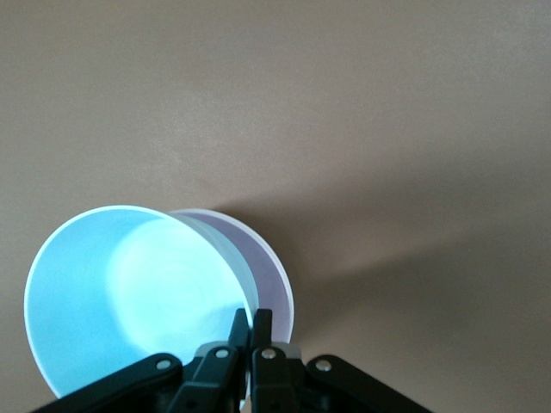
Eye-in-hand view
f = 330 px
which of point 523,348 and point 336,397 does the camera see from farther away
Options: point 336,397 | point 523,348
point 523,348
Which is the closer of the two, point 5,310 or point 351,45?
Options: point 5,310 | point 351,45
point 351,45
Quick one: depth of the pale pink bowl at 274,277?
Options: 40.8 cm | 23.8 cm | 13.9 cm
23.8 cm
Looking at this photo, what's the depth of point 463,262?
Options: 6.0 cm | 23.0 cm | 11.8 cm | 45.0 cm
23.0 cm
Compute the depth of point 222,95 in camera coordinates.
Options: 6.9 cm | 23.3 cm | 12.7 cm
23.3 cm
